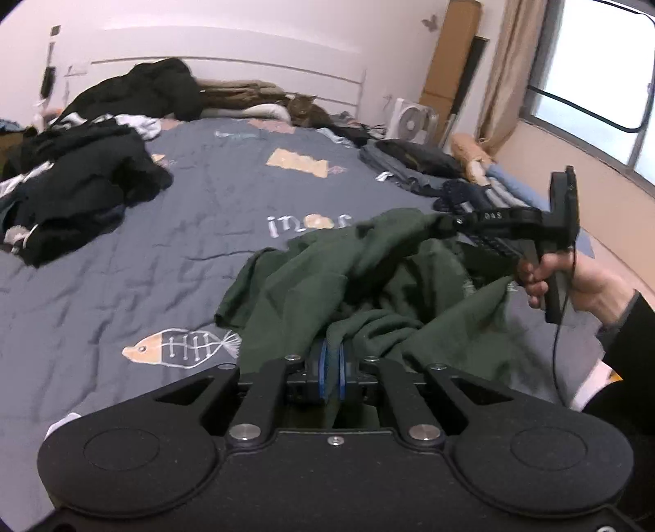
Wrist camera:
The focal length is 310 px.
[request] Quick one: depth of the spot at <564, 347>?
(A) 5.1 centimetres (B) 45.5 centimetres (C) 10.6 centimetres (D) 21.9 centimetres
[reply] (B)
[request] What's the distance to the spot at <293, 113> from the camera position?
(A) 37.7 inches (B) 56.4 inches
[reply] (B)
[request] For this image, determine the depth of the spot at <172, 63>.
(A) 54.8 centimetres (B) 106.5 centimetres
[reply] (B)
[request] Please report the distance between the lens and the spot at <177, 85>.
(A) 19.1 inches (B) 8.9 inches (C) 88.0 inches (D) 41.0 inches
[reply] (D)
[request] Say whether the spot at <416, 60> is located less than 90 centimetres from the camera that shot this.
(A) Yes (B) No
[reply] (B)
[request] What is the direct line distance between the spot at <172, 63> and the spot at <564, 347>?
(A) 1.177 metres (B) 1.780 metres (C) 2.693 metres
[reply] (B)
